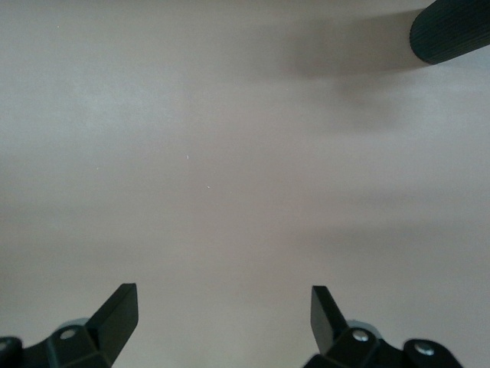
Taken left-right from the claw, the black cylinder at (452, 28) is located 0.285m to the right.
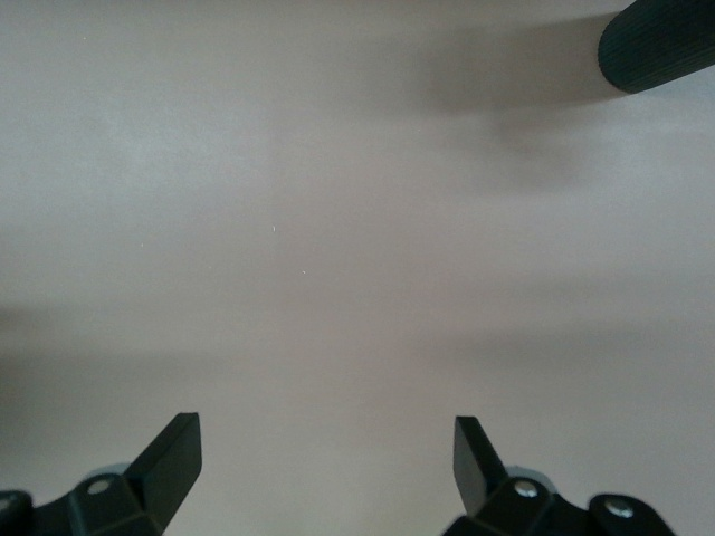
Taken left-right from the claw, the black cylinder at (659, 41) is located 0.285m to the right.
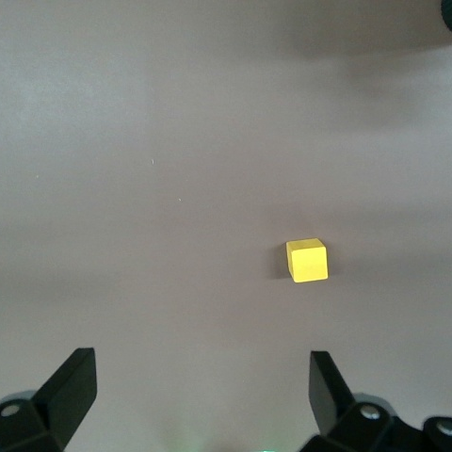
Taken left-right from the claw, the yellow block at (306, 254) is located 0.122m to the right.
